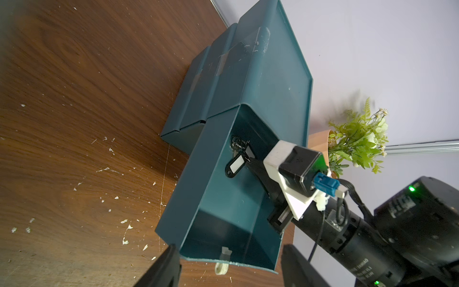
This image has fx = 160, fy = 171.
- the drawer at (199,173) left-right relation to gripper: Left.
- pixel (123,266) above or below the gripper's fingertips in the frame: Below.
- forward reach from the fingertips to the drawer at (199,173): 81 mm.
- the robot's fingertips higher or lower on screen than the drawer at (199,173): Lower.
